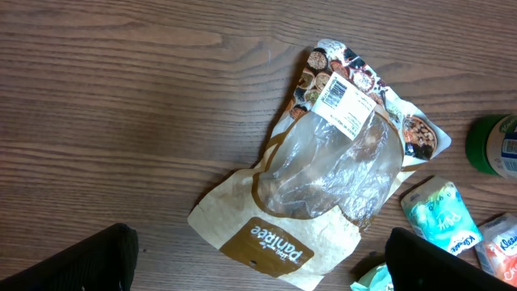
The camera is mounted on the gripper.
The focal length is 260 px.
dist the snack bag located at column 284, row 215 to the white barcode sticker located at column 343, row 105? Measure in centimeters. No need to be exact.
around 11cm

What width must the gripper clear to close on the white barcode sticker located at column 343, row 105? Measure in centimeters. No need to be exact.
around 5cm

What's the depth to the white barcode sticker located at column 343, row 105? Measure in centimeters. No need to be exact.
around 22cm

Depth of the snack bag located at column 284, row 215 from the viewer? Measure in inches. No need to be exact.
around 9in

